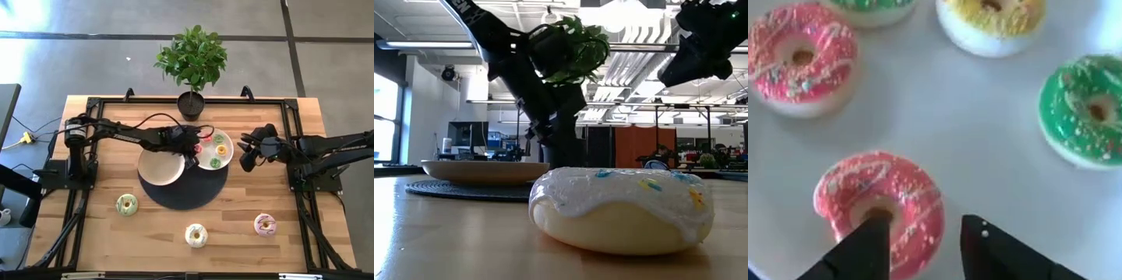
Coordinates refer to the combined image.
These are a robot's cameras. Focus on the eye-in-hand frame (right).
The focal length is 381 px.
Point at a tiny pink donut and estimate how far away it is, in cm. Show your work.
Position in the image: (896, 192)
Opposite edges: (831, 168), (936, 248)
Apparent span = √((936 − 831)² + (248 − 168)²) = 132 px
Real span ≈ 4.6 cm
Depth = focal length × real span / apparent span = 381 × 4.6 / 132 = 13.3 cm
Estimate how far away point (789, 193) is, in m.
0.144
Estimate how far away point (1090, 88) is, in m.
0.150
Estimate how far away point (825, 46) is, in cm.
15.0
